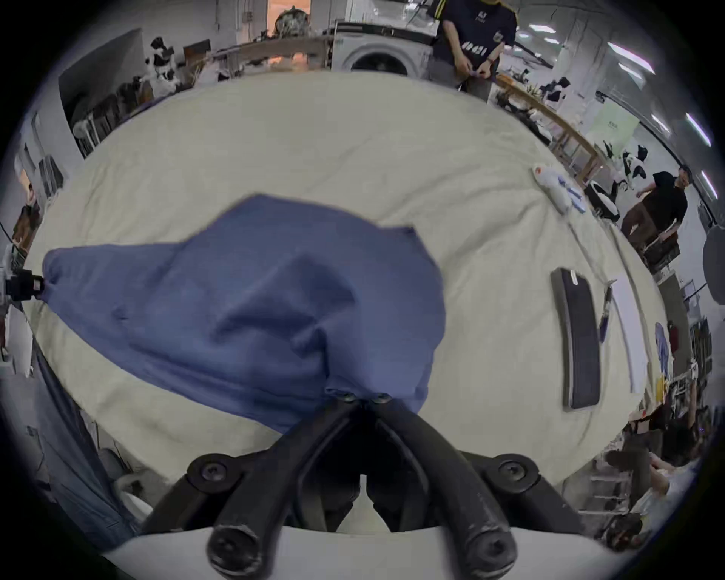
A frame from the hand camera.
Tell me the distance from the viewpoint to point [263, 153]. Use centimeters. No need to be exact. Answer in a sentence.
Point [263, 153] appears at a camera distance of 22 centimeters.
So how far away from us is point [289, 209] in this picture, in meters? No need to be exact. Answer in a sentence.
The camera sees point [289, 209] at a depth of 0.17 meters.
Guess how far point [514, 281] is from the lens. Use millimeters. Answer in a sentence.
Point [514, 281] lies at roughly 177 millimeters from the camera.
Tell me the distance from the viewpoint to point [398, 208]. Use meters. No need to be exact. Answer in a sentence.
From the viewpoint of this photo, point [398, 208] is 0.20 meters away.
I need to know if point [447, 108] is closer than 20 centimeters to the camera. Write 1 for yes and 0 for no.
0
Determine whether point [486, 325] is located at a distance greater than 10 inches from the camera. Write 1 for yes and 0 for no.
0
